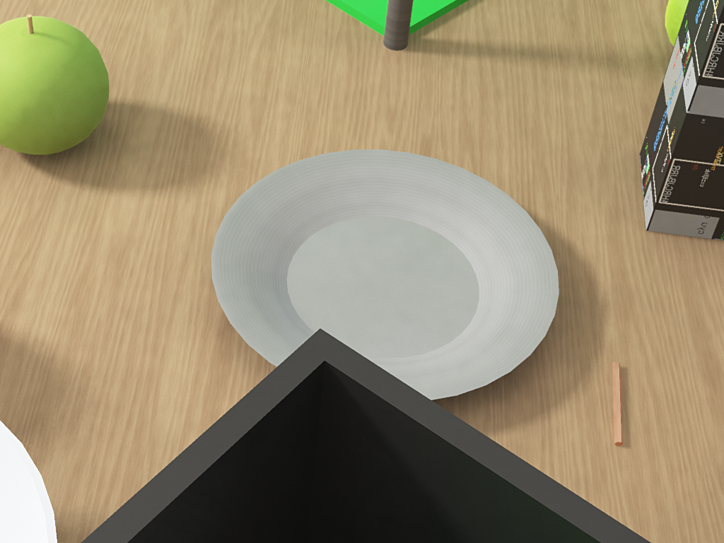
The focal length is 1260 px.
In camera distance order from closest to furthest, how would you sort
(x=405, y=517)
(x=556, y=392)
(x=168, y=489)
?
(x=168, y=489)
(x=405, y=517)
(x=556, y=392)

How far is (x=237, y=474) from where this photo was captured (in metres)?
0.353

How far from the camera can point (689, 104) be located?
601mm

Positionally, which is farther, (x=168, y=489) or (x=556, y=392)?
(x=556, y=392)

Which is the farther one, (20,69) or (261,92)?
(261,92)

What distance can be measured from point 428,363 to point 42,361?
17.5 cm

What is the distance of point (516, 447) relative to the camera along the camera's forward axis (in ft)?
1.833

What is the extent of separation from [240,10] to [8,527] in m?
0.401

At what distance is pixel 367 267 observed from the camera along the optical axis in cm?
62.2

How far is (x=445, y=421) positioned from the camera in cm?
35.2

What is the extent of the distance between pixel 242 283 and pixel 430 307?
91 millimetres

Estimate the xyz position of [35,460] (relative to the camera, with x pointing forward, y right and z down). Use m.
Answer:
(0.533, -0.138, 0.080)

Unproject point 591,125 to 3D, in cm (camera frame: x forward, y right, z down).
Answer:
(72.1, 13.2, -8.4)

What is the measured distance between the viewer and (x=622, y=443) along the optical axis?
563 mm

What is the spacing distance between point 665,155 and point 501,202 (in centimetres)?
8.6

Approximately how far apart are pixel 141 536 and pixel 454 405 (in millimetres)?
269

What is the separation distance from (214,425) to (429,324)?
266mm

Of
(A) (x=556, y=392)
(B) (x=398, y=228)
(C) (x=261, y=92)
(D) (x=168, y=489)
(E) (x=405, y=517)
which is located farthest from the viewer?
(C) (x=261, y=92)

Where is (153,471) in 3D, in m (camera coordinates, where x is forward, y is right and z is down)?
(0.534, -0.089, 0.085)

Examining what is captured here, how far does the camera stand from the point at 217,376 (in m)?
0.572

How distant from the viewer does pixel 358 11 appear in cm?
76.9

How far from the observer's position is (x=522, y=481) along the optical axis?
34.0cm
